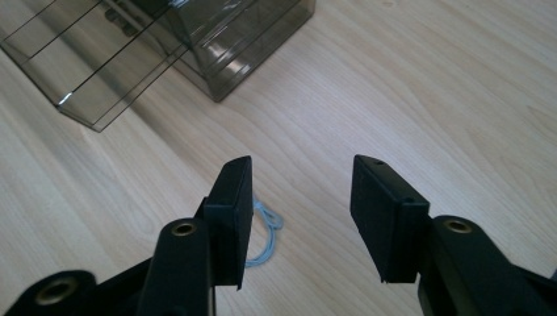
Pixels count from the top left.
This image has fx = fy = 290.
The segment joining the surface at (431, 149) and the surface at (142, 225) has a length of twenty-four centimetres.
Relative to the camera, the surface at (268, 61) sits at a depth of twenty-six centimetres.
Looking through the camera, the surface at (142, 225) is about twenty-two centimetres away.
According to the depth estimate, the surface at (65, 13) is twenty-nine centimetres from the camera.
